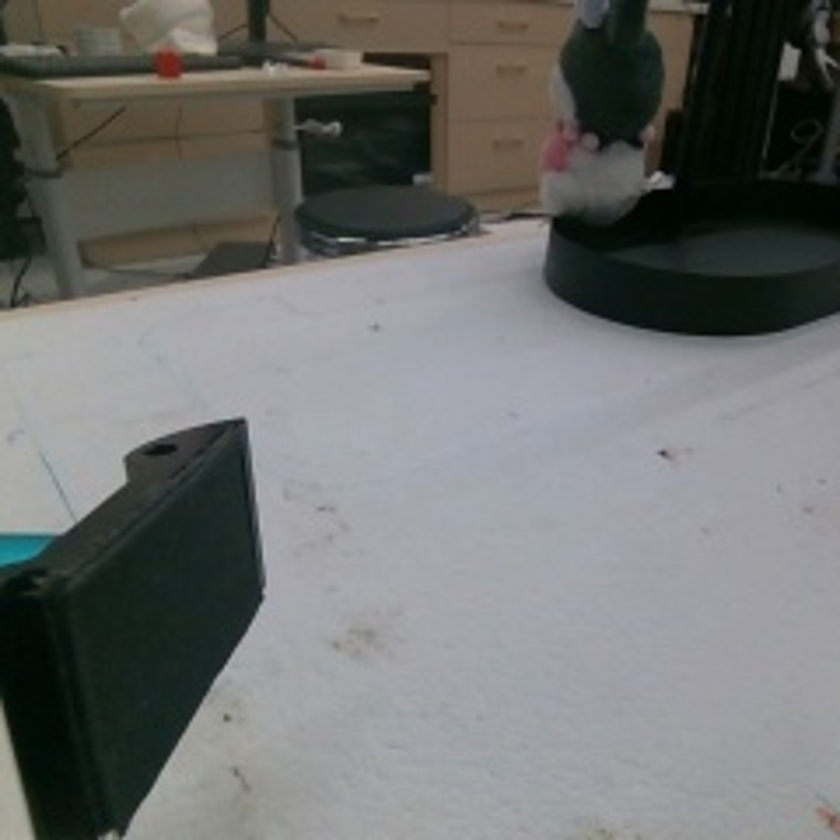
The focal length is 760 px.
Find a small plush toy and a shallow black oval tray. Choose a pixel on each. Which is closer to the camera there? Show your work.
Small plush toy: pixel (610, 71), depth: about 36.5 cm
Shallow black oval tray: pixel (747, 257), depth: about 48.6 cm
Depths: 36.5 < 48.6
Answer: small plush toy
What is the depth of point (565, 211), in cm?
40.7
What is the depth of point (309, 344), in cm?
33.3
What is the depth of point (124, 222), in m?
1.696
